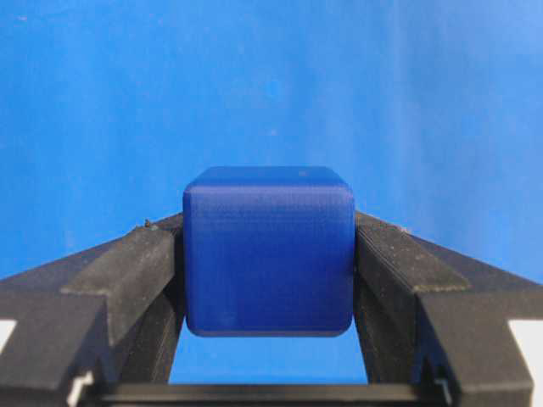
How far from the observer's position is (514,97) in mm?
364

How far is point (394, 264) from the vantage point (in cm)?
10.9

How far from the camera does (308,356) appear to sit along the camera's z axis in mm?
381

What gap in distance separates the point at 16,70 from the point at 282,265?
0.302 m

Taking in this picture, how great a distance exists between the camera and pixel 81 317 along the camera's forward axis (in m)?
0.090

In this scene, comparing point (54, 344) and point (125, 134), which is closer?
point (54, 344)

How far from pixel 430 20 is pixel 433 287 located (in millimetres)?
305

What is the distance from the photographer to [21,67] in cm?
35.4

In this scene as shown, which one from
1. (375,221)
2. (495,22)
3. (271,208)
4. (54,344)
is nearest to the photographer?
(54,344)

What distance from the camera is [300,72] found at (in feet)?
1.179

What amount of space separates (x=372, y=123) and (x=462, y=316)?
28.8cm

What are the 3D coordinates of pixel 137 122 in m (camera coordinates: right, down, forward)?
(-0.083, -0.052, 0.360)

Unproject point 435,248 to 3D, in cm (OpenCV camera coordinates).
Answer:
(3.9, 1.1, 12.1)

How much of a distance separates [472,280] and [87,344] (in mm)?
68

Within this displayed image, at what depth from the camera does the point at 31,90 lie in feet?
1.166

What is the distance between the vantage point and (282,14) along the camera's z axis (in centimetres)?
35.5

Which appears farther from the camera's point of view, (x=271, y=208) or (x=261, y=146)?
(x=261, y=146)
